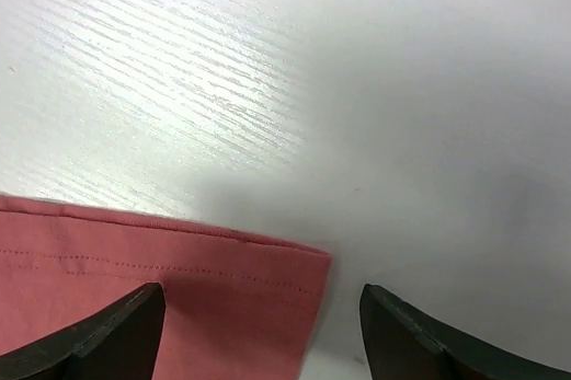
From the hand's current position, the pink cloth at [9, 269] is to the left.
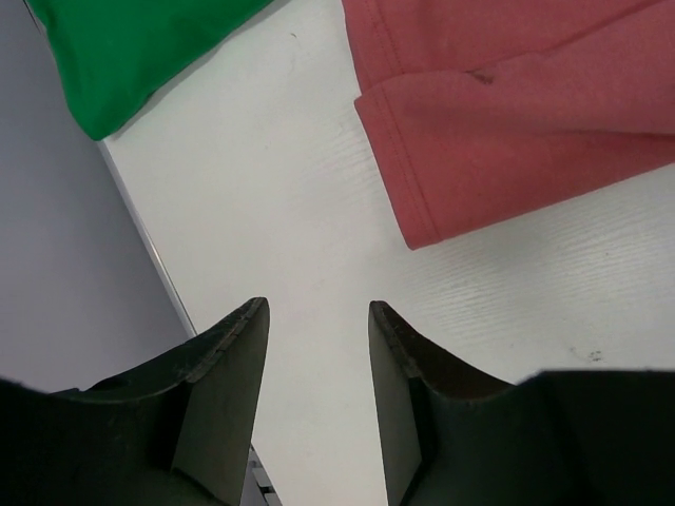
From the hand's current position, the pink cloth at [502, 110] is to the right.
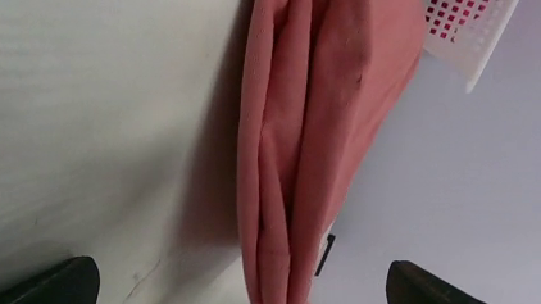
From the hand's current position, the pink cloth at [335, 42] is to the right.
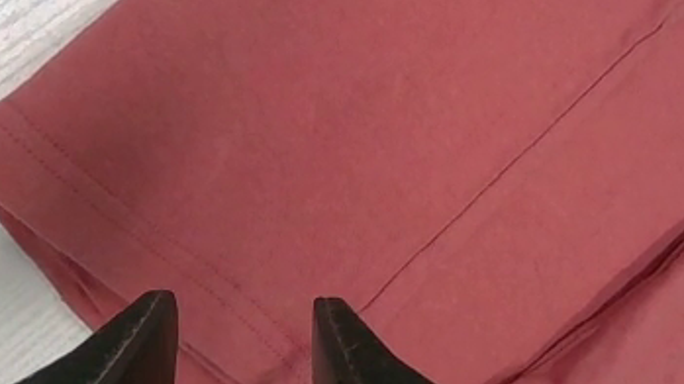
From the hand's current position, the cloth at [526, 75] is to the right.
